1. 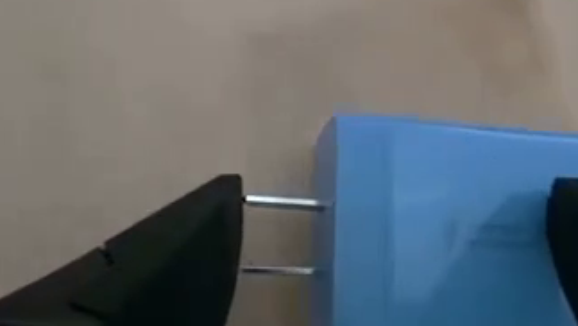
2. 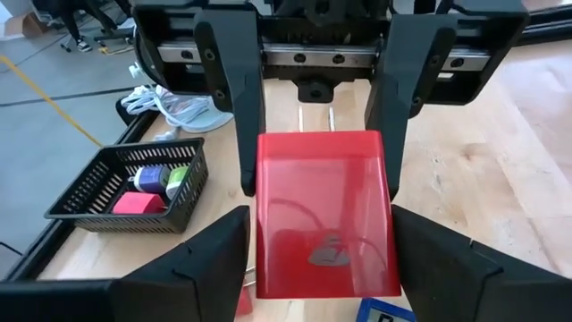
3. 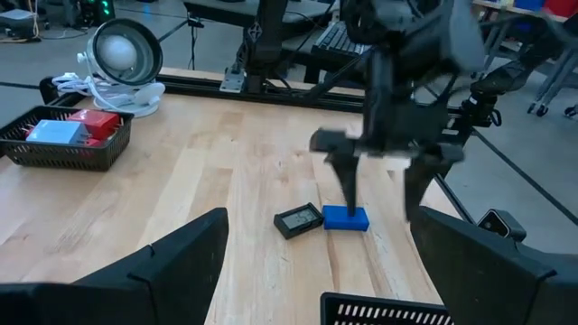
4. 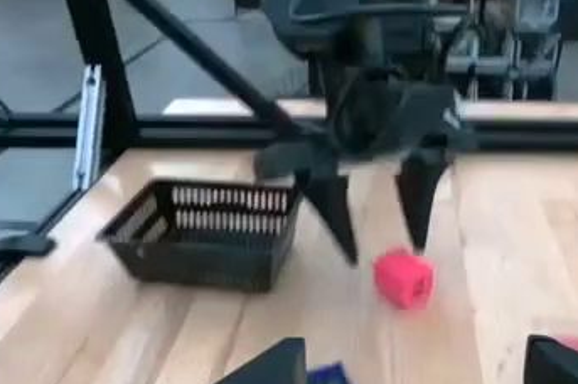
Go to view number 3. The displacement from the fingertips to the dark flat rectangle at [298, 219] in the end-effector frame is 0.2 cm to the left, 14.9 cm down and 25.2 cm forward.
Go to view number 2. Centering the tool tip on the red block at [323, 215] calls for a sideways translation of 0.2 cm to the right.
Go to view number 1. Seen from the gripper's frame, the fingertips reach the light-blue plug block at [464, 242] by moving 1.2 cm to the right, 0.5 cm down and 0.8 cm back.
